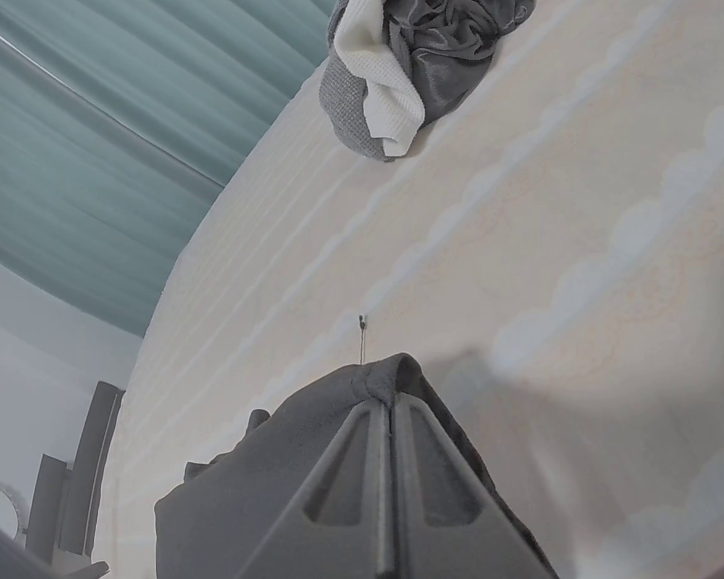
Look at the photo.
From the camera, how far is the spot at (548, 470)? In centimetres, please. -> Roughly 9 cm from the viewpoint.
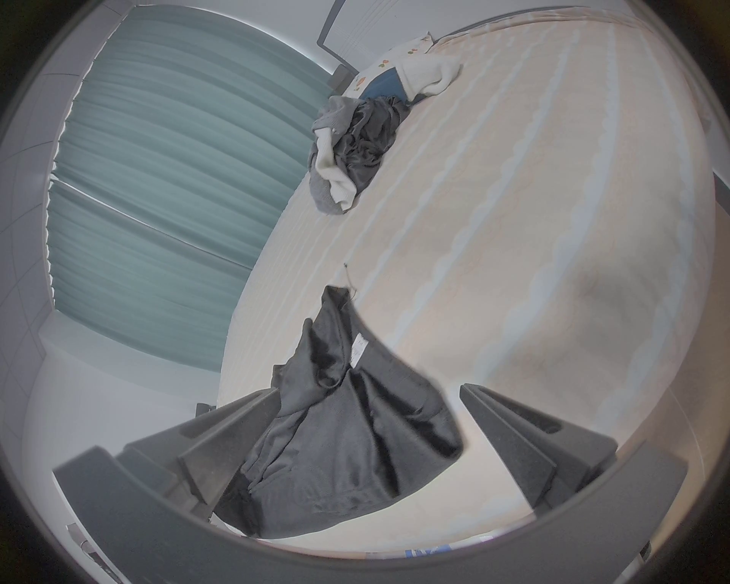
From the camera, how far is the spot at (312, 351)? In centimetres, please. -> Roughly 23 cm from the viewpoint.
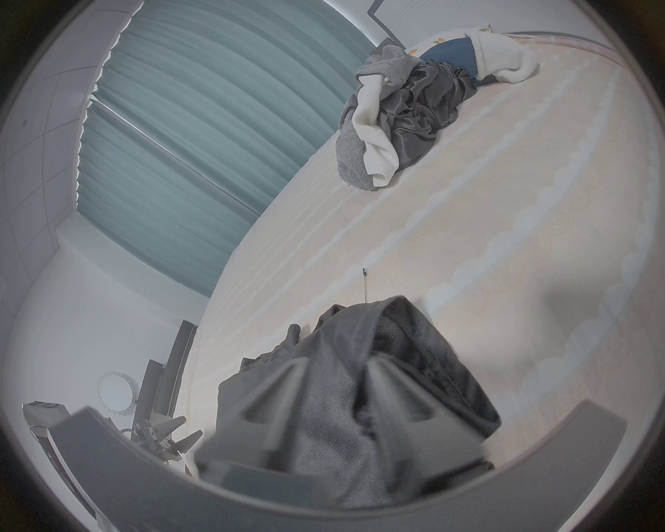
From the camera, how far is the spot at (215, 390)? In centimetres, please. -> Roughly 31 cm from the viewpoint.
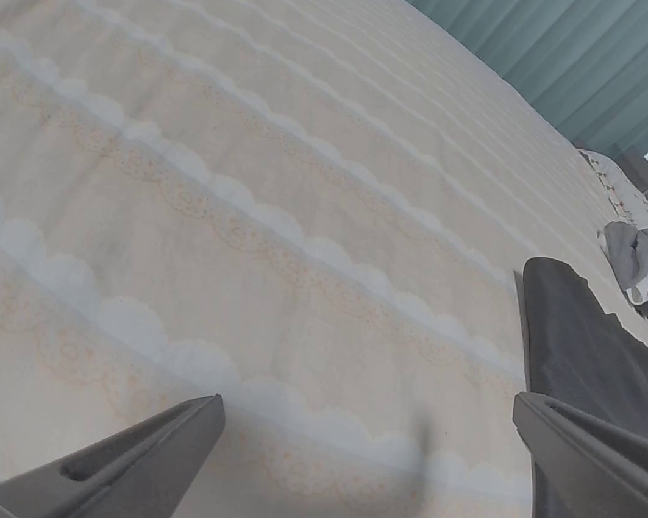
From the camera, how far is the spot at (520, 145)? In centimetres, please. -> Roughly 50 cm from the viewpoint.
